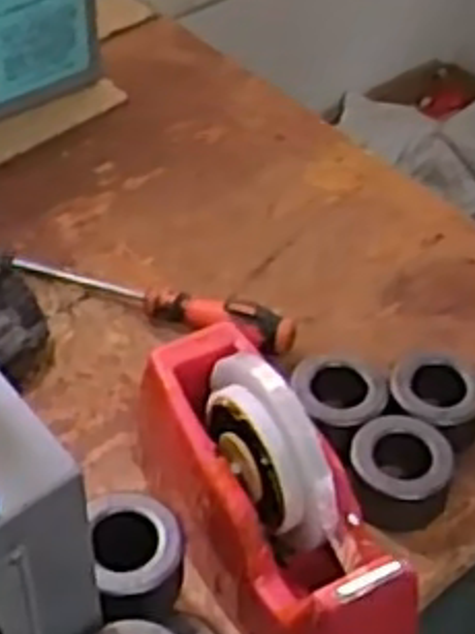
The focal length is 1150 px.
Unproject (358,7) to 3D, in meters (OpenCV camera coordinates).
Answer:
(0.177, -0.454, 1.678)

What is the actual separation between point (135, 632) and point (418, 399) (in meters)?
0.24

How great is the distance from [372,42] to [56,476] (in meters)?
1.34

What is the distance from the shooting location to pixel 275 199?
0.88 m

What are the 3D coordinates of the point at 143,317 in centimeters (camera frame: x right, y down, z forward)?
(-6.4, 0.0, 79.0)

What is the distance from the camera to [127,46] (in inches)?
39.63

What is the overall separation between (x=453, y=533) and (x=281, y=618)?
14.8 centimetres

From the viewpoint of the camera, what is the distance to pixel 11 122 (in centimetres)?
93.3

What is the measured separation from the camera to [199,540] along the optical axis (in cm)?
64.2

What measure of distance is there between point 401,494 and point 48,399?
0.771 feet

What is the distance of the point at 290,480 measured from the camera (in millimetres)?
590

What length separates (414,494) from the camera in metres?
0.67

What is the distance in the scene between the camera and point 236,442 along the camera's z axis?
2.022 feet

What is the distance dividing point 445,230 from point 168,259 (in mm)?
207

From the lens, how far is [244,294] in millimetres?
813

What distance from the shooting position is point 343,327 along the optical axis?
2.607ft

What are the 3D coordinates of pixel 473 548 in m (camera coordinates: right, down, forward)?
(0.139, 0.135, 0.681)

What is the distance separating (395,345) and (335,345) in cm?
4.1
